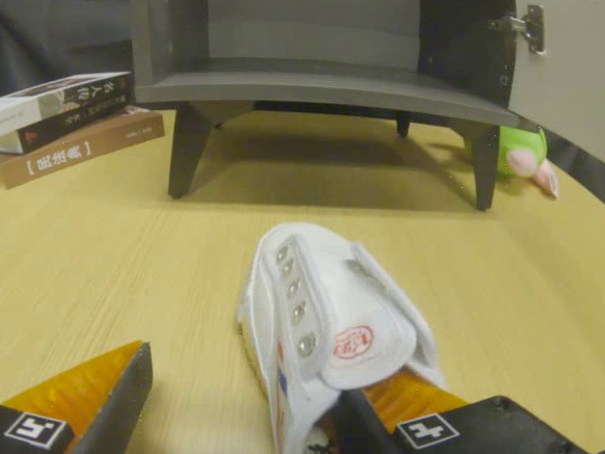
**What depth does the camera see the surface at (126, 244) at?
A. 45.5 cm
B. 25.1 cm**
B.

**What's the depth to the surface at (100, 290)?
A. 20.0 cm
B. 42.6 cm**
A.

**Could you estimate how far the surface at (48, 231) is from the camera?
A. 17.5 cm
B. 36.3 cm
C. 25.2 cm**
C.

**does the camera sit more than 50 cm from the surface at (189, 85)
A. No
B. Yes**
A.

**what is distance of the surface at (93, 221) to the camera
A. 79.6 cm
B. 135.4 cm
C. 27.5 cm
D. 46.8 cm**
C.

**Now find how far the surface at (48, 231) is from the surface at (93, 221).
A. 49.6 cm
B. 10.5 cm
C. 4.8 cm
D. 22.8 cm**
C.

